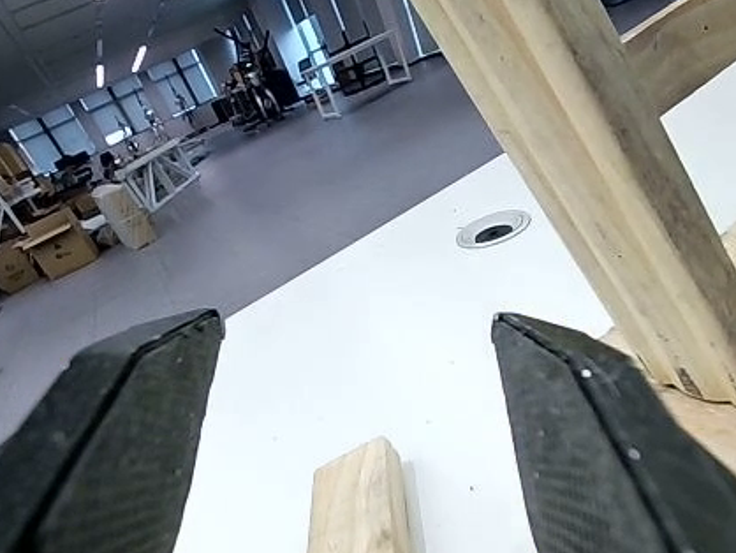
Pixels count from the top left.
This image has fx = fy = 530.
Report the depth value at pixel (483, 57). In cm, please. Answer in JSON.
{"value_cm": 13.9}
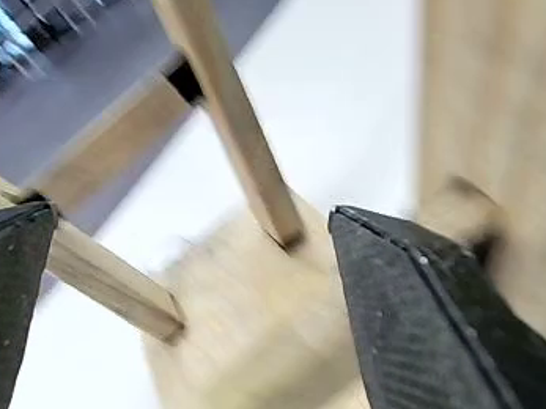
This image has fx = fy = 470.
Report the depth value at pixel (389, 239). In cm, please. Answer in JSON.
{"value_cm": 7.8}
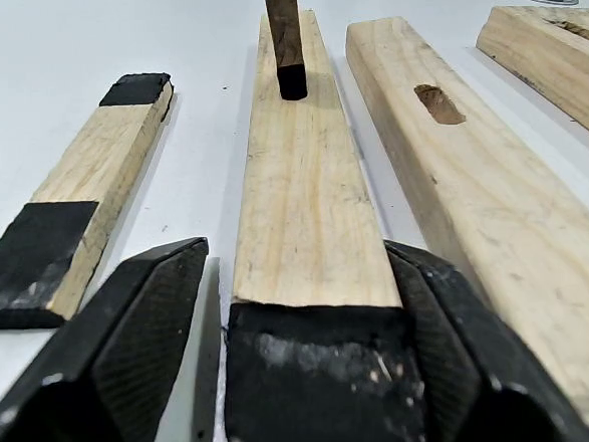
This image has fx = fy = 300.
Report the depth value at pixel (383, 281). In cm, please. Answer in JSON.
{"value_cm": 6.9}
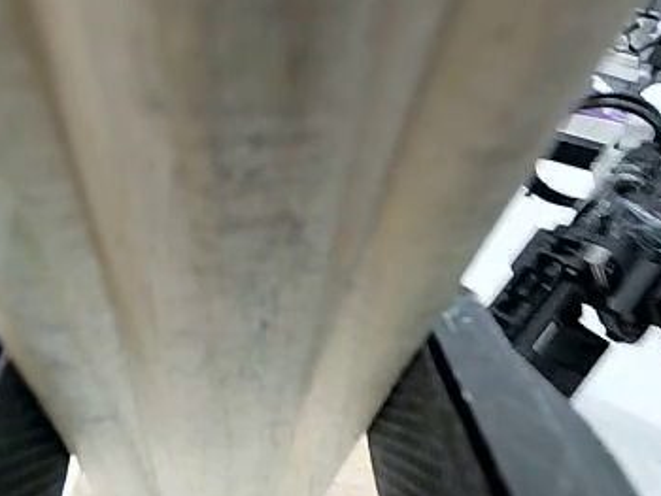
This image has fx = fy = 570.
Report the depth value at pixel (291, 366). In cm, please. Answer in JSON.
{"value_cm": 5.9}
